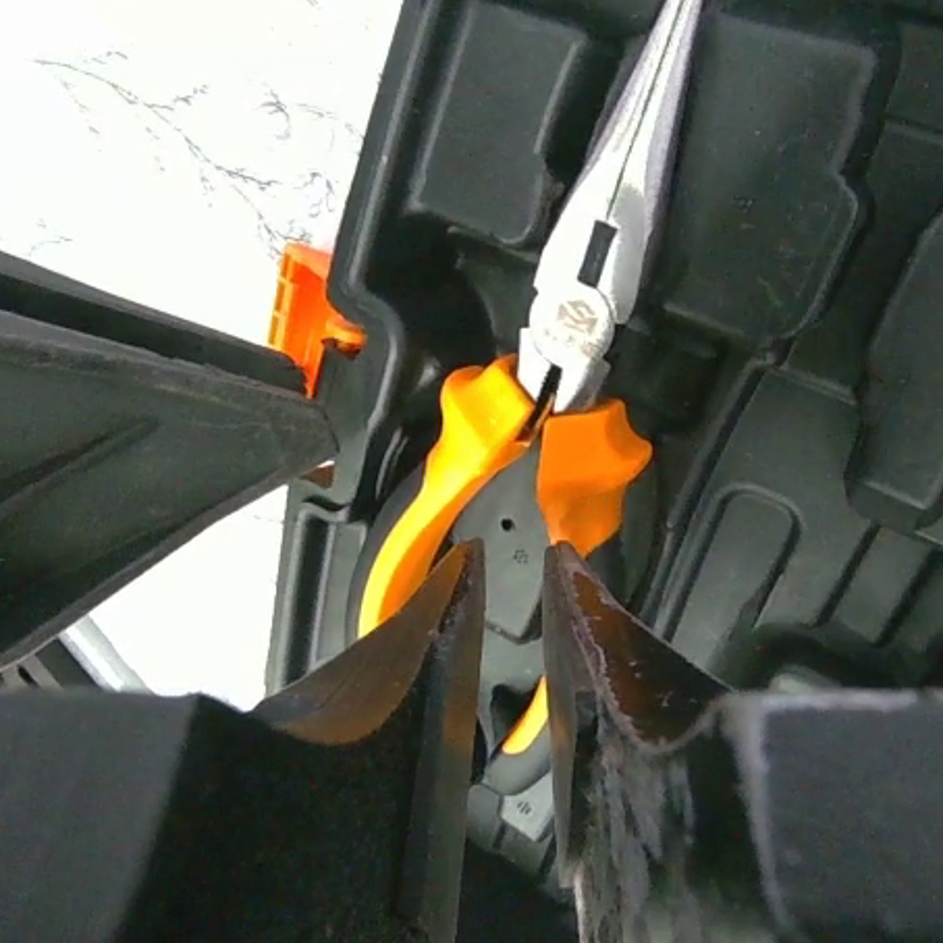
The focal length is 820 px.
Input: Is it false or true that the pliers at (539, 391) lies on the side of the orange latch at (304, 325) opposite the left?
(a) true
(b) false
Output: a
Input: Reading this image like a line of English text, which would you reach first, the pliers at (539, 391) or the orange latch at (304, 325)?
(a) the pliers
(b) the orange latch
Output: b
